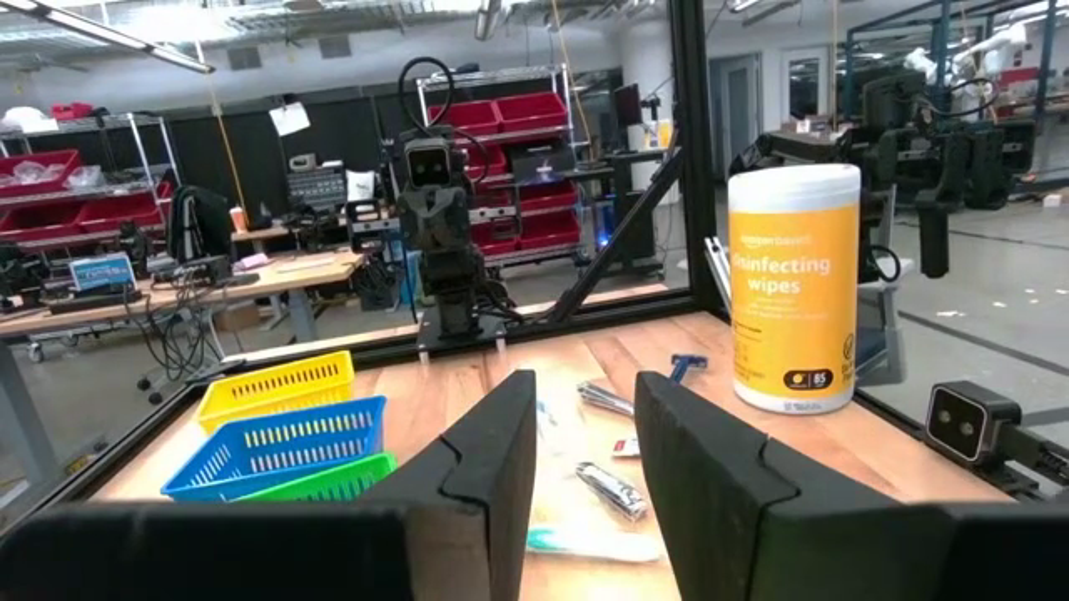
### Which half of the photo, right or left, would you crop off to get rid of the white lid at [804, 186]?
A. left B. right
B.

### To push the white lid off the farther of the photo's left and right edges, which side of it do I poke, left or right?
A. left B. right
B.

